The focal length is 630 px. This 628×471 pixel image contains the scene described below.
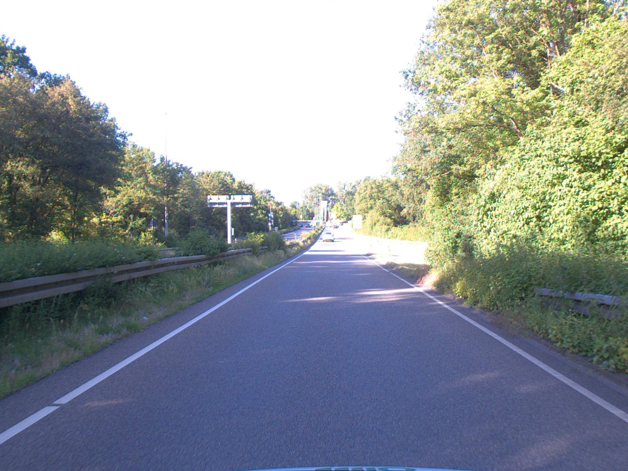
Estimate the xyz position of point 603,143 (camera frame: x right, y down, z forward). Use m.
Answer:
(6.04, -1.82, 13.05)

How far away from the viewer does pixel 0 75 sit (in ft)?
99.3

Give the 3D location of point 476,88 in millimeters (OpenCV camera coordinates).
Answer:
(5547, -4773, 21478)

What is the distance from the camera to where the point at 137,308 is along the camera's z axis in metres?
12.1

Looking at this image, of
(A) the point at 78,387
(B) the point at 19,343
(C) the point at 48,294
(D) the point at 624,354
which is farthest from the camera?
(C) the point at 48,294

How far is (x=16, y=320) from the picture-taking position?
8057mm

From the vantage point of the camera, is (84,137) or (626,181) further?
(84,137)

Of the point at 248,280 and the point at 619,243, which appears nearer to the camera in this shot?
the point at 619,243

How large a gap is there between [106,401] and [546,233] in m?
12.5

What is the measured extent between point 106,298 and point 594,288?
8.06 m

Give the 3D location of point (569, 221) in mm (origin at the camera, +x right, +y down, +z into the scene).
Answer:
(5331, -271, 13086)

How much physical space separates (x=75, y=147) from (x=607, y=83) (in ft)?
88.2

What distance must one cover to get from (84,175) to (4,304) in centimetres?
2607

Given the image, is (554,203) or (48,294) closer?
(48,294)

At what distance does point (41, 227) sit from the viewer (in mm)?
34162

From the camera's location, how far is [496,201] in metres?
22.6

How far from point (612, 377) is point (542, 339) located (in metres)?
2.35

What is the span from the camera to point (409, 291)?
18.3 metres

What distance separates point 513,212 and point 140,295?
10.3 meters

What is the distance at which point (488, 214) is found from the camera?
74.9 ft

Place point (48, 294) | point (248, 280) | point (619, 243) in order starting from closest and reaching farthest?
point (48, 294) → point (619, 243) → point (248, 280)

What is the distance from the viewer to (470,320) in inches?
477

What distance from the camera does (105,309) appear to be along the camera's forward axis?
11539mm
